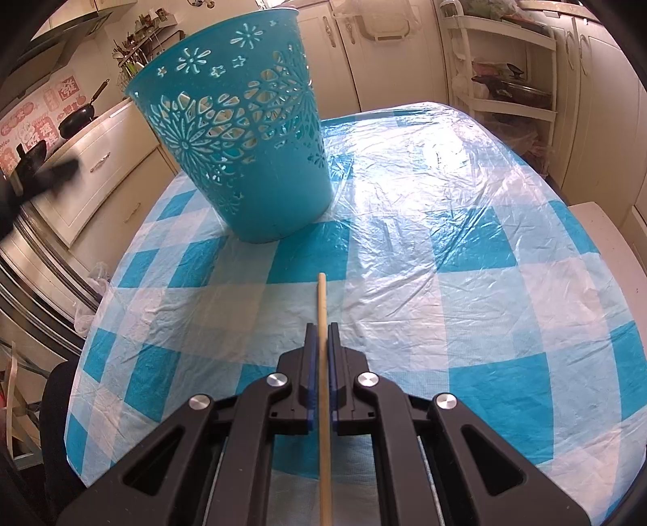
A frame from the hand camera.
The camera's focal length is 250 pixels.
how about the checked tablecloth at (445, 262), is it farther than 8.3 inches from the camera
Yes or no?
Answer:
No
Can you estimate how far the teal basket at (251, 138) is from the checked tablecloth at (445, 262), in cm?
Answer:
~13.4 centimeters
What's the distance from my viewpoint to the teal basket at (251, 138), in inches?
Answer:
~4.8 inches
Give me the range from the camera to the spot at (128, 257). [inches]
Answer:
~10.2 inches
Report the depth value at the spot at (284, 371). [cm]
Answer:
~8.6 centimeters
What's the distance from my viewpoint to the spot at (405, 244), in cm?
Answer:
~15.4 centimeters
